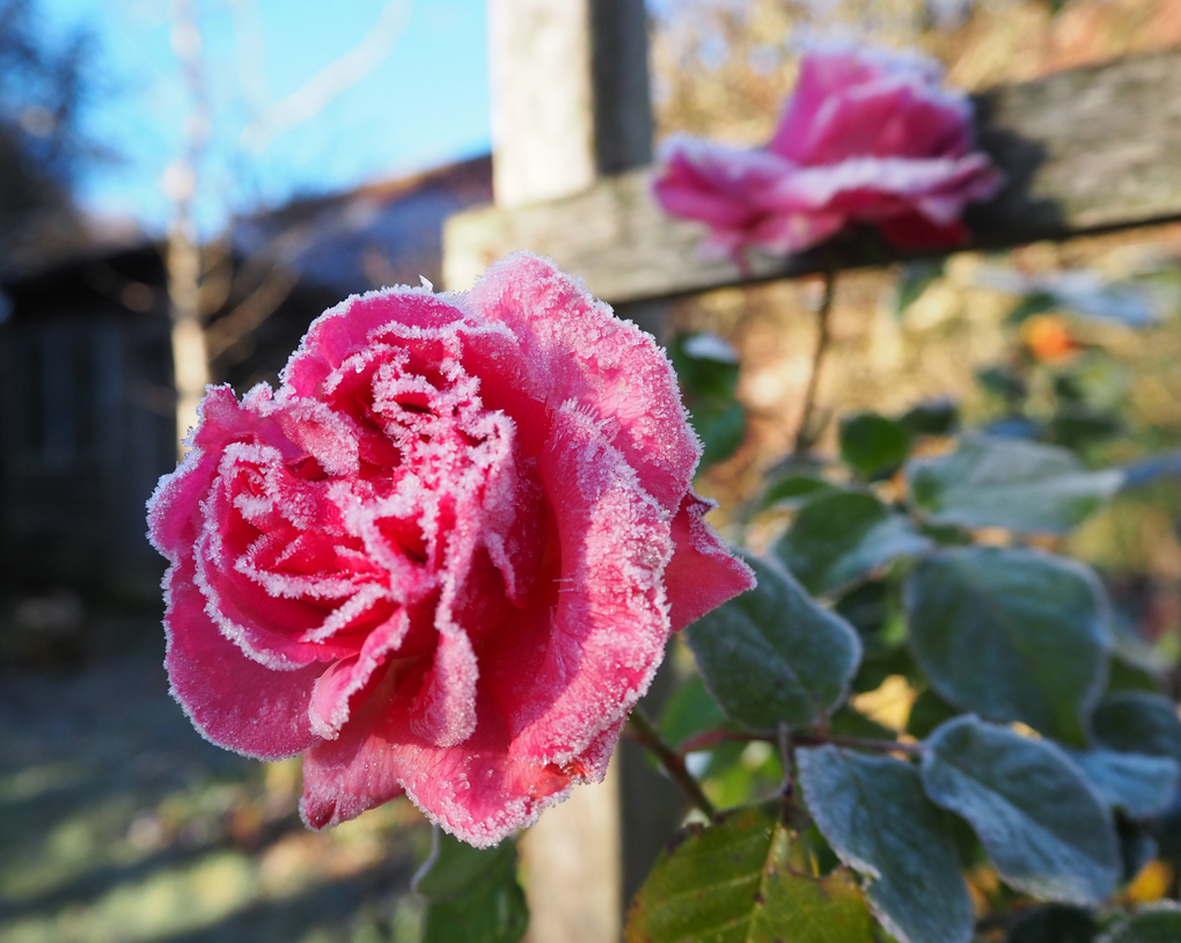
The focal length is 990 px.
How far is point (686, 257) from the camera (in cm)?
27.2
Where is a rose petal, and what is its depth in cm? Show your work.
Position in the image: (593, 366)
Edge pixels: (496, 262), (692, 473)
Span in the image = sqrt((692 - 496)^2 + (473 - 262)^2) = 288 px
Actual span: about 3.3 cm
Depth = focal length * actual span / span in the image = 990 * 3.3 / 288 = 11.3 cm
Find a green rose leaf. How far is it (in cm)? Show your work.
Position in the image: (1007, 485)
Edge pixels: (908, 481), (1116, 490)
Span in the image = sqrt((1116 - 908)^2 + (490 - 481)^2) = 208 px
Actual span: about 4.9 cm
Depth = focal length * actual span / span in the image = 990 * 4.9 / 208 = 23.3 cm
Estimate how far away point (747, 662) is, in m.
0.162
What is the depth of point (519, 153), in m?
0.323
